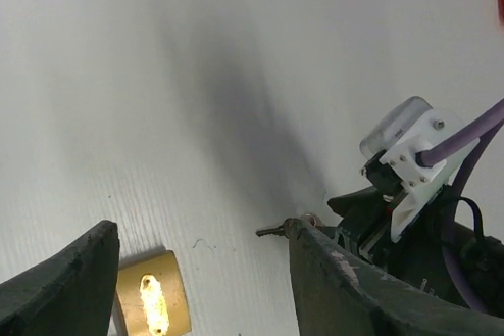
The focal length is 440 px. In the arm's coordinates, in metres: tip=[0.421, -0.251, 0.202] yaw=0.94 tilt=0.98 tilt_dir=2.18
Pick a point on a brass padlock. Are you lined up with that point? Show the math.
Brass padlock: at (152, 298)
Spot straight below the gripper: (90, 203)
Gap right in the image ≈ 0.042 m
Gap up in the image ≈ -0.070 m
Image right, in the arm's axes = (cos(yaw), sin(yaw)) = (cos(0.94), sin(0.94)) = (0.590, 0.808)
Image up, in the arm's axes = (-sin(yaw), cos(yaw)) = (-0.808, 0.590)
Move = gap right · image right + gap up · image up = 0.042 · (0.590, 0.808) + (-0.070) · (-0.808, 0.590) = (0.081, -0.007) m
Target = tip + move = (0.421, -0.251) + (0.081, -0.007) = (0.502, -0.258) m
Distance to move = √(0.081² + (-0.007)²) = 0.081 m
Lined up (within 0.02 m)? 0.081 ≥ 0.02, so no
